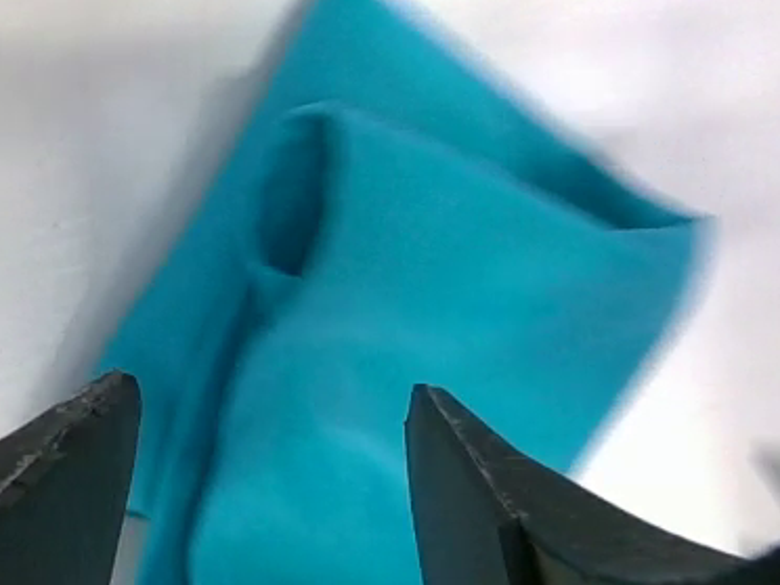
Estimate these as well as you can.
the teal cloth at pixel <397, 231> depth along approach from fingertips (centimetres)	7.2
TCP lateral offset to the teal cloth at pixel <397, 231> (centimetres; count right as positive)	+3.1
